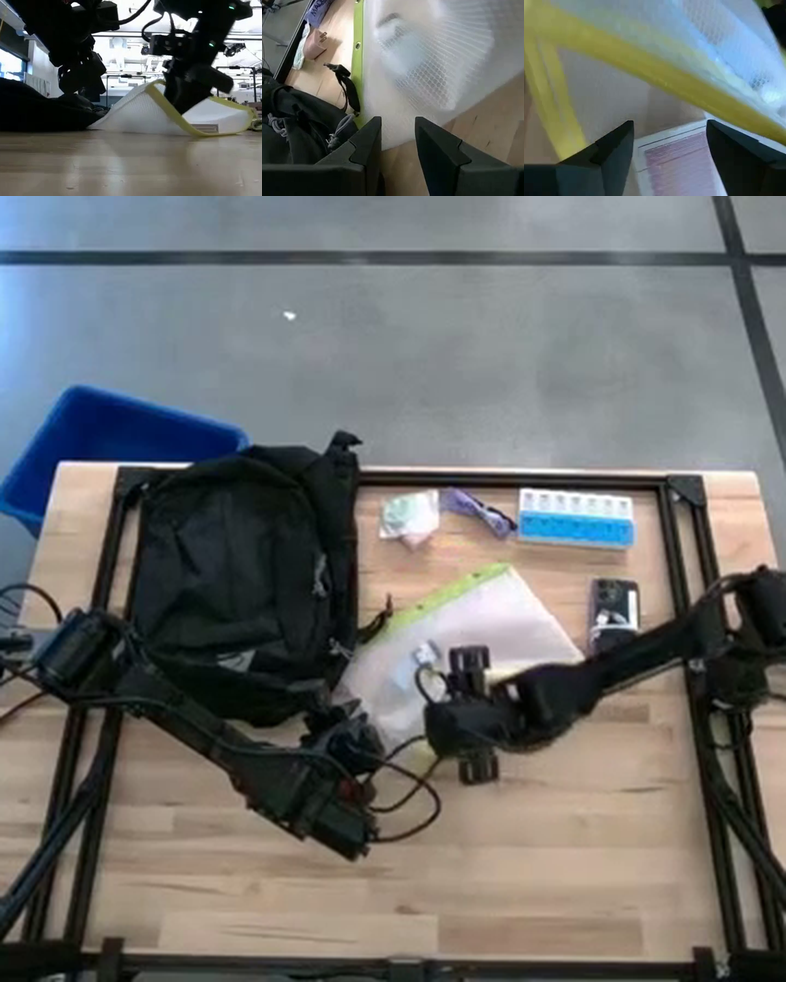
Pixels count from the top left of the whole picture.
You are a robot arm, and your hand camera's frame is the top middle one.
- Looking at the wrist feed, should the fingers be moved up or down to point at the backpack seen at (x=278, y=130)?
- In the picture, down.
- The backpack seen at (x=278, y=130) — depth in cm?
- It's 26.3 cm away.
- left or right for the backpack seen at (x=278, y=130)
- For the backpack seen at (x=278, y=130), it's left.
